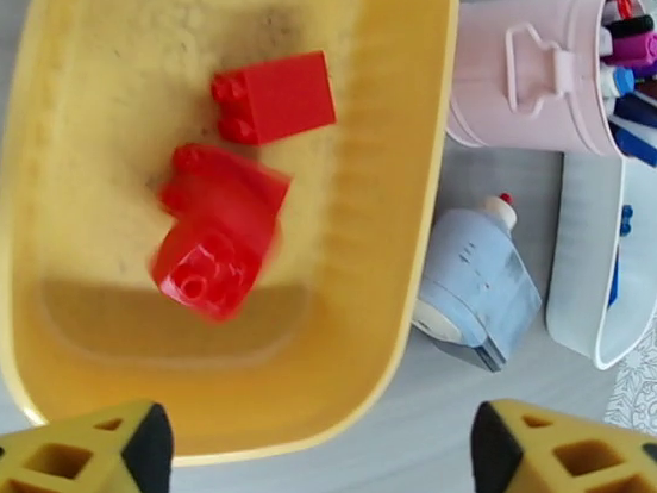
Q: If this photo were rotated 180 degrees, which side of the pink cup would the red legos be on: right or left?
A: right
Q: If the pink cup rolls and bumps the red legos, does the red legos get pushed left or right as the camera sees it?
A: left
